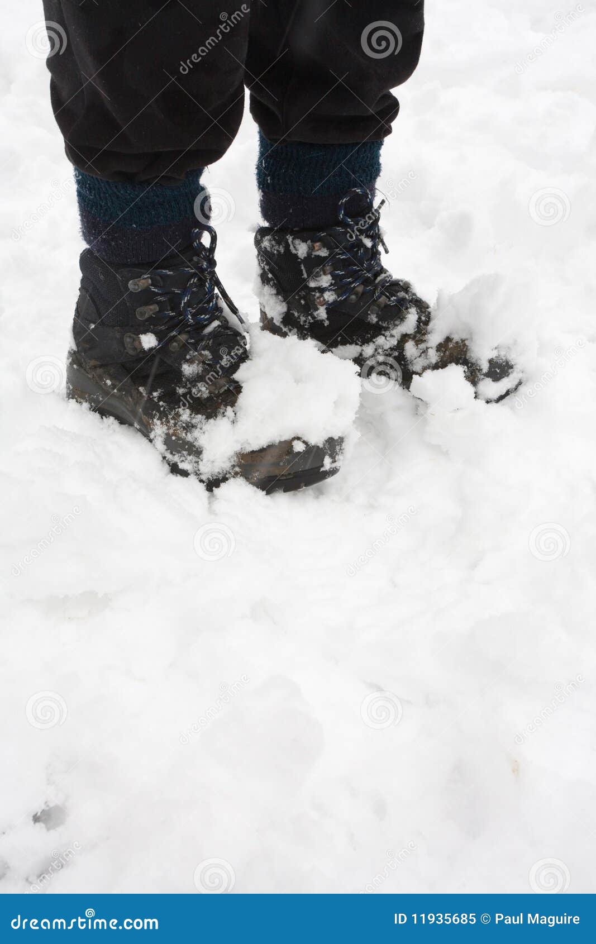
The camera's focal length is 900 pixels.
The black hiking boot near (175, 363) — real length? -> Roughly 29.0 cm at its longest.
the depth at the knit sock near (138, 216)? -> Roughly 77.2 cm from the viewpoint.
